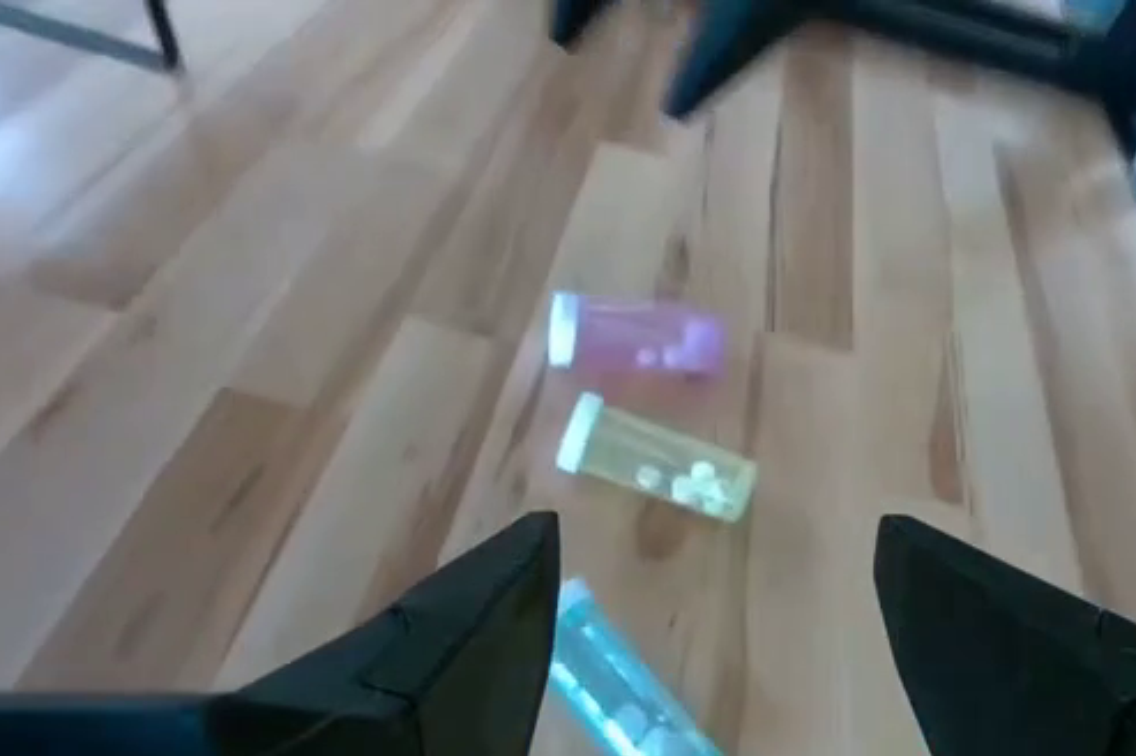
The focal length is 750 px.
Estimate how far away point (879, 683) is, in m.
0.228
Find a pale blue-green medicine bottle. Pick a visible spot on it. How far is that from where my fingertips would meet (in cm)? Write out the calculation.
Where the fingertips would meet: at (733, 551), depth ≈ 11.0 cm
Pale blue-green medicine bottle: at (630, 713), depth ≈ 20.0 cm
Forward = object depth - fingertip depth = 20.0 - 11.0 = 9.0 cm
Right of the fingertips ≈ -1.9 cm
Down from the fingertips ≈ 5.9 cm
Straight-line distance = √(forward² + right² + down²) = √(9.0² + (-1.9)² + 5.9²) = 10.9 cm
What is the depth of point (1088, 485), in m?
0.295
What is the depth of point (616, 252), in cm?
32.0
